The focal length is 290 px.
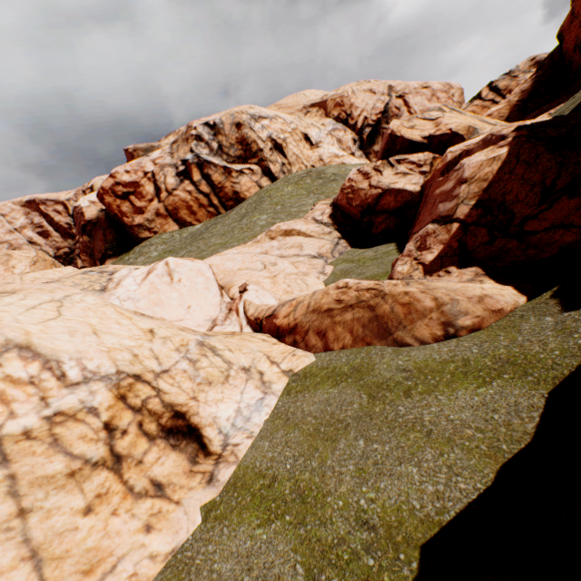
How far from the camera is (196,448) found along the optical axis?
20.8ft

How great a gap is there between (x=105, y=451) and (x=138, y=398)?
1055 mm

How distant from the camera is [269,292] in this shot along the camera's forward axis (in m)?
12.2

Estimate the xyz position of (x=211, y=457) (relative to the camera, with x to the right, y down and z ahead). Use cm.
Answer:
(-170, 362, 629)

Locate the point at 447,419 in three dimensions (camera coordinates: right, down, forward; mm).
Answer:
(2567, 2120, 4762)

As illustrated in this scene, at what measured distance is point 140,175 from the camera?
4281 centimetres

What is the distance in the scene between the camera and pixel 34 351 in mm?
5207

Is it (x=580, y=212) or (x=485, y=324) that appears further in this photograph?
(x=580, y=212)

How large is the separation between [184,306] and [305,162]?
4362 cm

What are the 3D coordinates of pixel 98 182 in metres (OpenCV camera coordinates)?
(-37.24, -20.86, 56.34)

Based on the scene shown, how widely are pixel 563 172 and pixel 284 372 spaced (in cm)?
1002

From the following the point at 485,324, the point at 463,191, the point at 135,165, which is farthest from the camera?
the point at 135,165

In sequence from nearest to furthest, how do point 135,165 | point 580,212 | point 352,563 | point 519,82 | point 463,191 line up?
1. point 352,563
2. point 580,212
3. point 463,191
4. point 135,165
5. point 519,82

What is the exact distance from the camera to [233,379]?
740cm

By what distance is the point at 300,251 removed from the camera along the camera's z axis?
57.4 ft

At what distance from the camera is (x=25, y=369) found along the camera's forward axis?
4.98m

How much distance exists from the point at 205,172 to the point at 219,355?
128 ft

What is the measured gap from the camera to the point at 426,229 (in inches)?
436

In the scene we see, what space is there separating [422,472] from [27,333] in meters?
7.09

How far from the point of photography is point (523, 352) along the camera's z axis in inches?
206

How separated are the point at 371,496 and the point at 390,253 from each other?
11.7 meters

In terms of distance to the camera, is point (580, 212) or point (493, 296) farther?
point (580, 212)

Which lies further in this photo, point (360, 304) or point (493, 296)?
point (360, 304)
